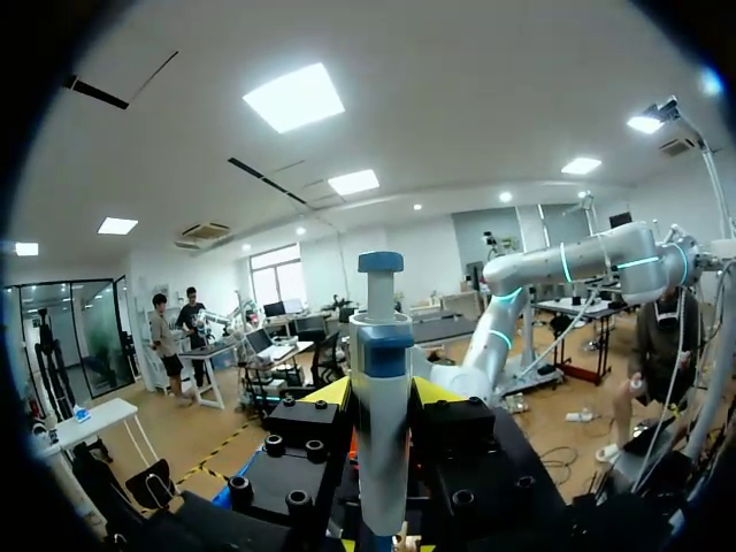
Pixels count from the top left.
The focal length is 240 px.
In this picture, how far from the camera is point (x=420, y=127)?
Answer: 1.97 meters
Given 2 meters, is point (x=527, y=152) nearer the camera than that? True or false?
Answer: false
Tell me the distance from the viewpoint to point (x=408, y=167).
Answer: 2.90 meters
Depth reading at point (x=546, y=332)?
Answer: 3.34 meters
Compute the norm of the vector from point (x=546, y=332) to point (x=420, y=127).
Answer: 3.60 meters
Tell me the distance between the camera and point (x=375, y=194).
Answer: 3.78 meters
what depth is point (x=549, y=323) at
Answer: 3.47 meters
